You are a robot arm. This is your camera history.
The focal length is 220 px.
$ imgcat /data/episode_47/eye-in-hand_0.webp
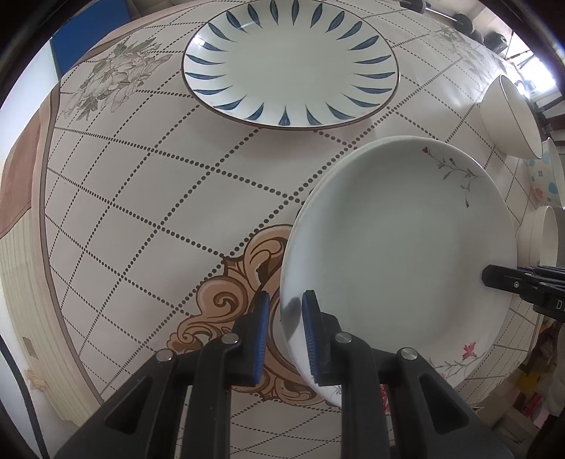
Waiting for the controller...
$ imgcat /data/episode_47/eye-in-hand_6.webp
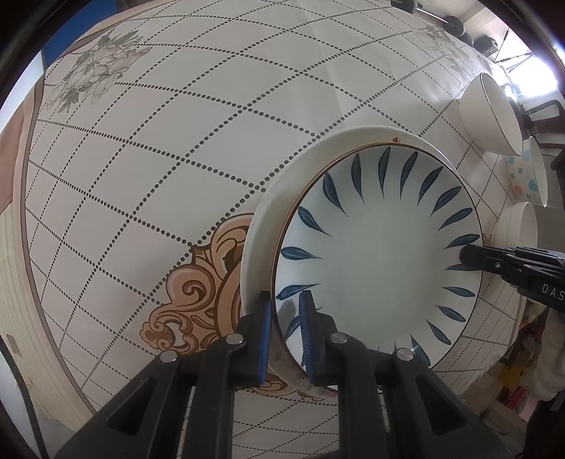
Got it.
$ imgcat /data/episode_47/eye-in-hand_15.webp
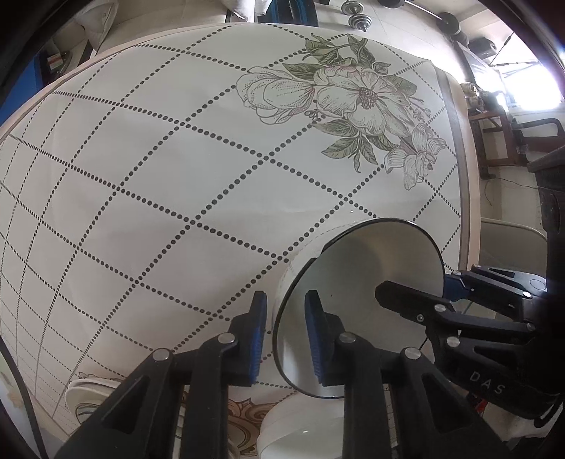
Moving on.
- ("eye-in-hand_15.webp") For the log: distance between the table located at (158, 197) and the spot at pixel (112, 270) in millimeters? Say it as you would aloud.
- sixty-nine millimetres
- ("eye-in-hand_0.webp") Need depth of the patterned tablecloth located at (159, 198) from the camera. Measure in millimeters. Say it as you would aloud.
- one hundred fifty-two millimetres
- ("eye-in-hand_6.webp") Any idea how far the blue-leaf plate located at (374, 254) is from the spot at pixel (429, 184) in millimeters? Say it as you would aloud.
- seventy-one millimetres
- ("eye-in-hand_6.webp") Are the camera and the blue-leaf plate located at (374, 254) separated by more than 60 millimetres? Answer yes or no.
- yes
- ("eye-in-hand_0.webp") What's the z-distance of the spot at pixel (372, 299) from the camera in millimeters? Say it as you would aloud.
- one hundred fifty-five millimetres
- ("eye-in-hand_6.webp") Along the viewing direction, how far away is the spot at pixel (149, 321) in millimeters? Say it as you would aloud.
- one hundred fifty-three millimetres
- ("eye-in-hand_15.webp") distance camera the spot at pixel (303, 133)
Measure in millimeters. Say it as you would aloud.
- one hundred thirty-seven millimetres
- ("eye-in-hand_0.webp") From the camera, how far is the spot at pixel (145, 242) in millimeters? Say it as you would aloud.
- one hundred fifty-four millimetres
